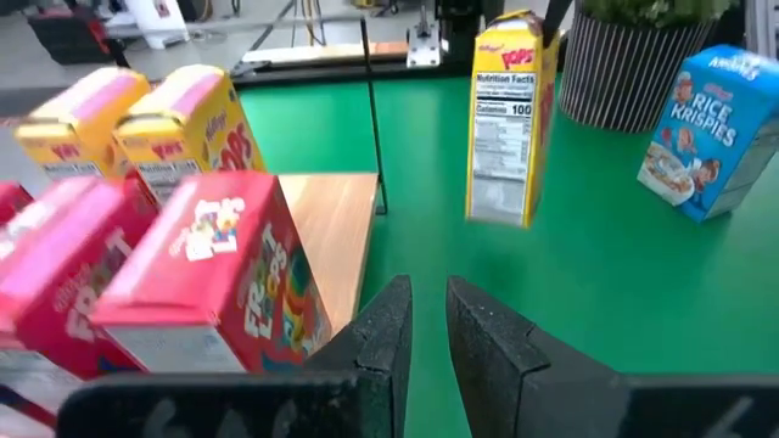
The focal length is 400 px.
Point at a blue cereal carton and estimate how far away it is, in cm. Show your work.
Location: (715, 139)
Endpoints: (686, 213), (749, 53)
Size in pixels = √((749 - 686)² + (213 - 53)²) = 172 px
True size ≈ 12.9 cm
Distance = focal length × true size / size in pixels = 400 × 12.9 / 172 = 30.0 cm
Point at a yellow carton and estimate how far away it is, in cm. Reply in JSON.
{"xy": [183, 134], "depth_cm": 20.7}
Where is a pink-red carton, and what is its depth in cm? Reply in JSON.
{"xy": [66, 256], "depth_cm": 14.0}
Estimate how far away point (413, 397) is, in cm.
25.7
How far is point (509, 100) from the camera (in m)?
0.24
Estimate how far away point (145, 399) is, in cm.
3.6
